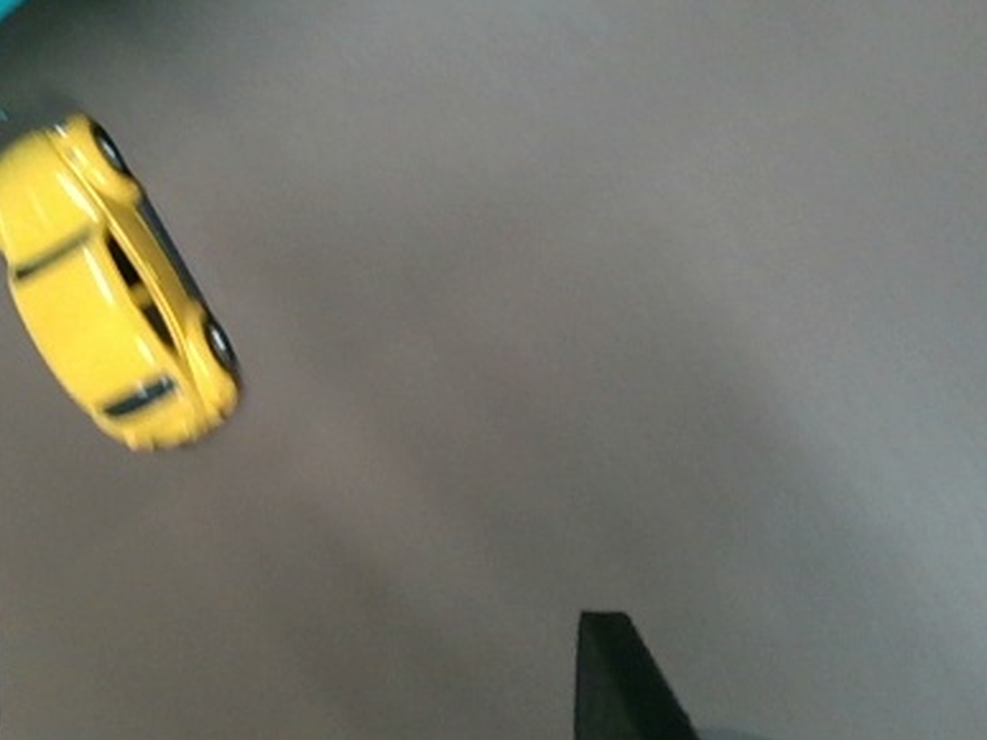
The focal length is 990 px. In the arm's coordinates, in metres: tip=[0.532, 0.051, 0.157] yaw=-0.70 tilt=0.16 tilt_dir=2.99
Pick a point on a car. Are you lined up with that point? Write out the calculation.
Car: at (105, 281)
Going straight down, the gripper lands at: (383, 401)
Offset right in the image ≈ -0.076 m
Offset up in the image ≈ 0.044 m
Image right, in the arm's axes = (cos(yaw), sin(yaw)) = (cos(-0.70), sin(-0.70)) = (0.765, -0.644)
Image up, in the arm's axes = (-sin(yaw), cos(yaw)) = (0.644, 0.765)
Move = offset right × image right + offset up × image up = -0.076 × (0.765, -0.644) + 0.044 × (0.644, 0.765) = (-0.030, 0.083) m
Target = tip + move = (0.532, 0.051) + (-0.030, 0.083) = (0.502, 0.134) m
Length of the move = √((-0.030)² + 0.083²) = 0.088 m
Lined up (within 0.02 m)? 0.088 ≥ 0.02, so no
